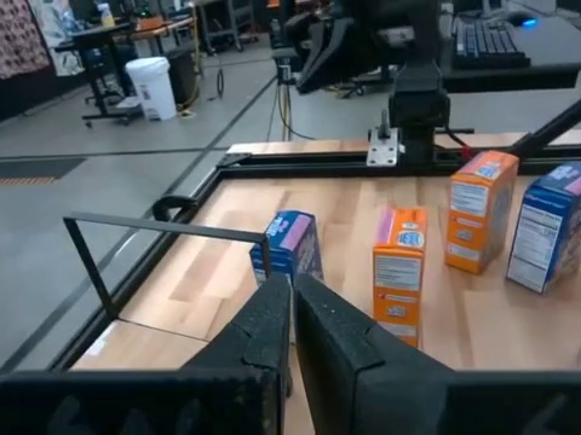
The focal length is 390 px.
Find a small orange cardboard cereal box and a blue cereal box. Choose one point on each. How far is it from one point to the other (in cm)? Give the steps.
Small orange cardboard cereal box: at (401, 237), depth ≈ 34.3 cm
Blue cereal box: at (564, 195), depth ≈ 35.9 cm
Difference in the image plane ≈ 16.3 cm
Depth difference = 35.9 − 34.3 = 1.6 cm
Total distance = √(difference in the image plane² + depth difference²) = √(16.3² + 1.6²) = 16.4 cm
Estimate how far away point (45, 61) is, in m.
5.25
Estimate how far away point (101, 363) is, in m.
0.38
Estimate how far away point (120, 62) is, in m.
4.46
